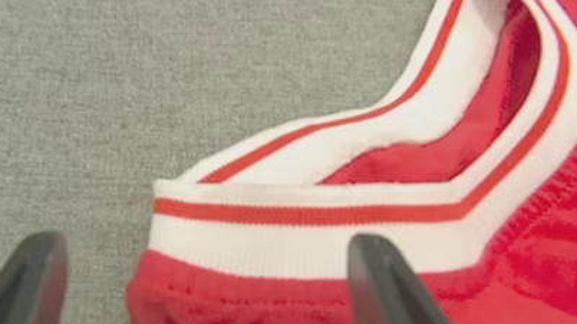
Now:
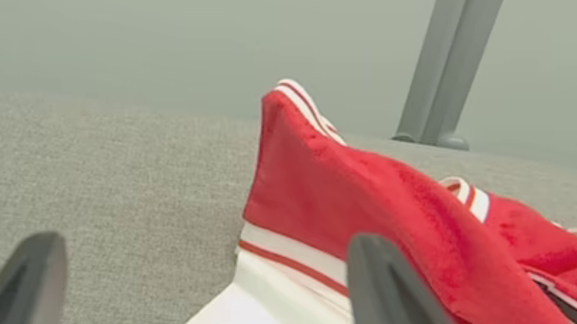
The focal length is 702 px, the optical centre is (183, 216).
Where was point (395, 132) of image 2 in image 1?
out of view
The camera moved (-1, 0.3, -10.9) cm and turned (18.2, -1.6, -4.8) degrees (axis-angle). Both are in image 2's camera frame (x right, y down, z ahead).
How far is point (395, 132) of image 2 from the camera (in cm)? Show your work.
Match in image 1: out of view, so can't triangulate
Estimated depth ≈ 81.2 cm
